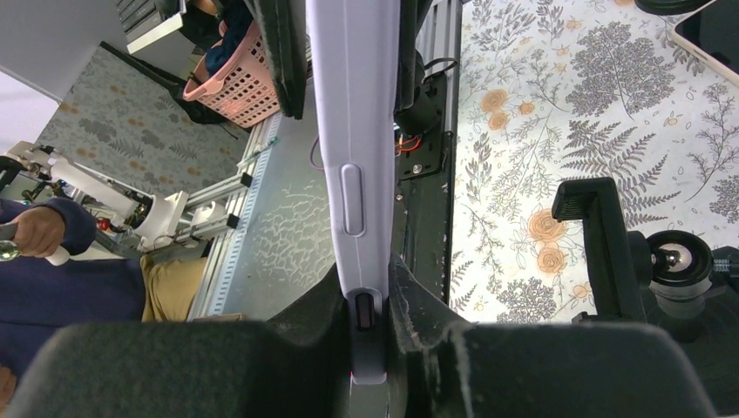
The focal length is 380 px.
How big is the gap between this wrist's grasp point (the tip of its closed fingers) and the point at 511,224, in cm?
33.2

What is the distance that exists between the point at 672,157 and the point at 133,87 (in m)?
2.338

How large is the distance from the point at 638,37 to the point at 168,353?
22.69 inches

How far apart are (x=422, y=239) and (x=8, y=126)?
9.808ft

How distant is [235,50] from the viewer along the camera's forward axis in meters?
0.790

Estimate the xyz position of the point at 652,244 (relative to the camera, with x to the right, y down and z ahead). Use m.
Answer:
(0.131, 0.014, 0.174)

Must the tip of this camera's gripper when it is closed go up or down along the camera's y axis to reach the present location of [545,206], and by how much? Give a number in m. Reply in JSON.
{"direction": "up", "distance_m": 0.026}

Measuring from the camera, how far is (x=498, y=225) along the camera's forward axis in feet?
1.477

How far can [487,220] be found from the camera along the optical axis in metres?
0.460

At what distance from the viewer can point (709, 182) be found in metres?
0.340

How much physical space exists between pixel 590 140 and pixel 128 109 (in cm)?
218.7

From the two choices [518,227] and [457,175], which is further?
[457,175]

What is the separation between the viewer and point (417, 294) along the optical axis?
97 millimetres

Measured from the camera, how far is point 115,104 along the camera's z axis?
1.891m

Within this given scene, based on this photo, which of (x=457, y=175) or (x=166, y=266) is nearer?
(x=457, y=175)

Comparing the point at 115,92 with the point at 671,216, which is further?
the point at 115,92

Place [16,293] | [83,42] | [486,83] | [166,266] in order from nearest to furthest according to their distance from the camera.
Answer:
1. [486,83]
2. [16,293]
3. [166,266]
4. [83,42]

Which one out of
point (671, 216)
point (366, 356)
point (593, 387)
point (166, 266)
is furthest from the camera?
point (166, 266)

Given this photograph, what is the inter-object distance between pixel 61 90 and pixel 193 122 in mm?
608

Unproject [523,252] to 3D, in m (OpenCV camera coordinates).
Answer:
(0.166, 0.043, 0.416)

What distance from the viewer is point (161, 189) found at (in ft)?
6.404

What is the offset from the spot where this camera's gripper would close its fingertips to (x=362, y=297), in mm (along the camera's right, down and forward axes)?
(-2, 3, -53)

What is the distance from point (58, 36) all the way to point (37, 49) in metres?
0.116

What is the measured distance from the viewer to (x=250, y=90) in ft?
2.886

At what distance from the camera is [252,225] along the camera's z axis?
0.784 metres

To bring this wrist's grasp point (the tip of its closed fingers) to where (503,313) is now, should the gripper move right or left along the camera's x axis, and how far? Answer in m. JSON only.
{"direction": "right", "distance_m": 0.139}

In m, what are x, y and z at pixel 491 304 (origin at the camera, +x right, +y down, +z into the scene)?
(0.130, 0.100, 0.413)
